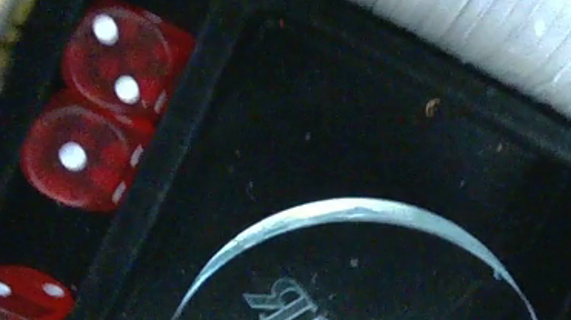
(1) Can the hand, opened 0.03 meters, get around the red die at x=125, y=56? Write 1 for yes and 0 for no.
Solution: 1
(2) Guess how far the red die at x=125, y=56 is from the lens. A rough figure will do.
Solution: 4 inches
